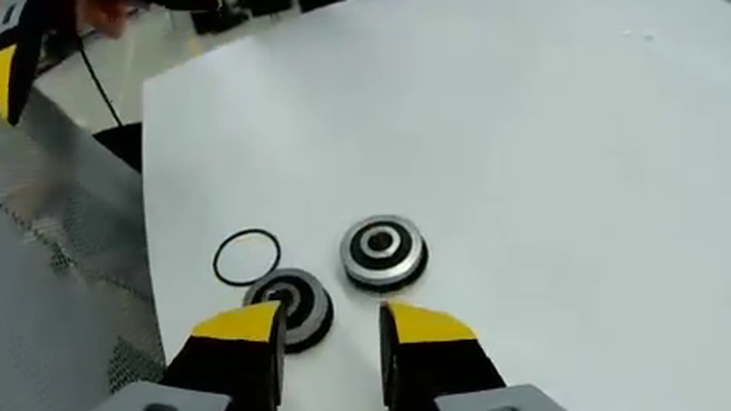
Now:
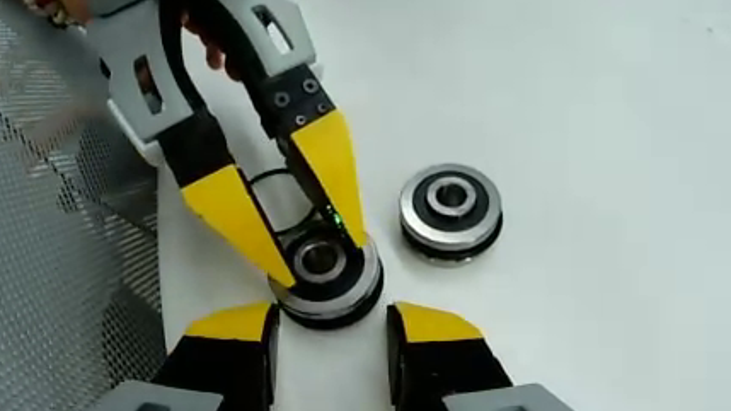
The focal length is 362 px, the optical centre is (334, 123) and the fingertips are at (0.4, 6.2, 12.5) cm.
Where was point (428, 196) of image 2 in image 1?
[361, 244]
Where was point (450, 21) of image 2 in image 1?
[390, 75]
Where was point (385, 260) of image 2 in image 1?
[334, 295]
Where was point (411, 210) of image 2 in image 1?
[349, 256]
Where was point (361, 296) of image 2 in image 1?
[314, 324]
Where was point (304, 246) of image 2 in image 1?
[266, 290]
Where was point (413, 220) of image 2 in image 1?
[351, 264]
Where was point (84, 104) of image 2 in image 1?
[61, 173]
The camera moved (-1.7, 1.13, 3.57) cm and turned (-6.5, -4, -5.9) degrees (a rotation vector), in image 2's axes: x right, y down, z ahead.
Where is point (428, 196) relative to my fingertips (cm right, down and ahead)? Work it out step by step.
In image 1: (361, 244)
Lens distortion: small
Corrected for the turn = (361, 244) rotated by (6.5, 4, 5.9) degrees = (375, 204)
Disparity in x = 375 - 428 = -53 px
Pixels from centre = 375 - 334 = 41 px
Depth = (focal length · move right - pixels from centre · move ahead) / disparity = (362 · (-1.7) - 41 · 3.57) / (-53) = (-615.4 - 146.37) / (-53) = -761.77 / (-53) = 14.4 cm
Right of the camera ≈ 3.9 cm
Down from the camera ≈ 3.0 cm
Offset = (right, down, depth) - fingertips = (3.9, 3.0, 14.4) - (0.4, 6.2, 12.5) = (3.5, -3.2, 1.9) cm
If I closed now, would that point be between the fingertips? no
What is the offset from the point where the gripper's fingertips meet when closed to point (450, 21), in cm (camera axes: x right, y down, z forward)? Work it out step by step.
In image 1: (390, 75)
Lens distortion: too large to triangulate
Estimated depth ≈ 29.2 cm
Right of the camera ≈ 10.0 cm
Down from the camera ≈ -8.9 cm
Offset = (right, down, depth) - fingertips = (10.0, -8.9, 29.2) - (0.4, 6.2, 12.5) = (9.6, -15.1, 16.7) cm
If I closed now, would that point be between the fingertips? no
